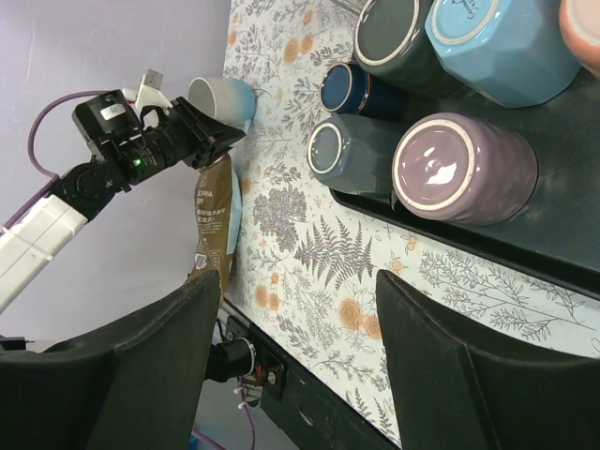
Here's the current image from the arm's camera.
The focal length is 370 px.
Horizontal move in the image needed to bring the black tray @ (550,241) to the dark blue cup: left.
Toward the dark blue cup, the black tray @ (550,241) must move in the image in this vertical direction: up.
